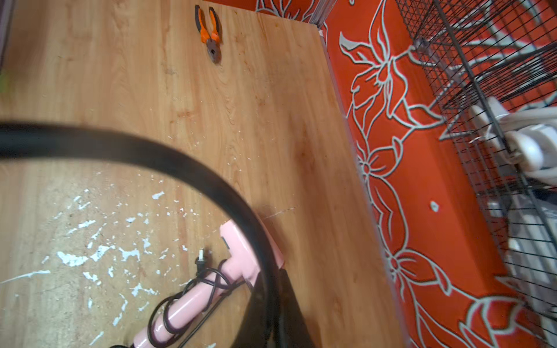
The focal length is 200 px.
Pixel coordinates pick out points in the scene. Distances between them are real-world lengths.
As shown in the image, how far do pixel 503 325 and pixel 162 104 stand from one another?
0.718m

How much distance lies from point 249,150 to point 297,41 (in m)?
0.383

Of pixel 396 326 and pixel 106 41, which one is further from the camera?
pixel 396 326

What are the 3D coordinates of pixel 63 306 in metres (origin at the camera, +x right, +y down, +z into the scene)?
(-0.297, 0.182, 0.277)

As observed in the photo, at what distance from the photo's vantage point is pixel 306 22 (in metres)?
0.677

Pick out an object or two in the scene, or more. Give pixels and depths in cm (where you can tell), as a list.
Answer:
- pink hair dryer (186, 304): 29.1 cm
- cord (150, 154)

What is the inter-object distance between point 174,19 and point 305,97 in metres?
0.372

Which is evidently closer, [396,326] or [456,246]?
[456,246]

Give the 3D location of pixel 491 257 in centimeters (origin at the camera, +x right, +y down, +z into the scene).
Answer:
(37.2, 13.9, 33.1)

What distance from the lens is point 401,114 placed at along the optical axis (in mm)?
451

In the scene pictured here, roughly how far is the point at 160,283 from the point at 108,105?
1.051ft

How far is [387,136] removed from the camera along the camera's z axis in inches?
19.15

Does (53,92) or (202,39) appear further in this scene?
(202,39)

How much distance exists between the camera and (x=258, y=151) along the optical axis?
1.476 ft

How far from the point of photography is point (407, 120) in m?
0.438

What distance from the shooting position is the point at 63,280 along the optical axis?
0.284 m

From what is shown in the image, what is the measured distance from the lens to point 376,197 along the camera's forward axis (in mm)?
523

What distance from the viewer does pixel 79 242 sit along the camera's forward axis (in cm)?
30.2
